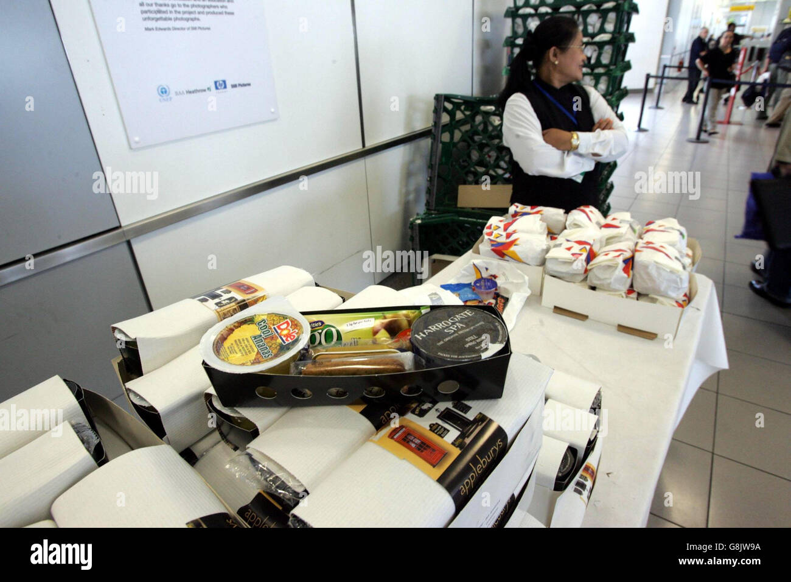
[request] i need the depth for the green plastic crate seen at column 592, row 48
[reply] around 2.44 m
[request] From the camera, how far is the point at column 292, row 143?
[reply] around 1.97 m
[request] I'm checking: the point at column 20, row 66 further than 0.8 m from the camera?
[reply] yes
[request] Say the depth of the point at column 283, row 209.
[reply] around 2.02 m
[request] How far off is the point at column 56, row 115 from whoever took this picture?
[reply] around 1.29 m
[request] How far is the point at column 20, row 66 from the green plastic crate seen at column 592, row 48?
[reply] around 2.26 m
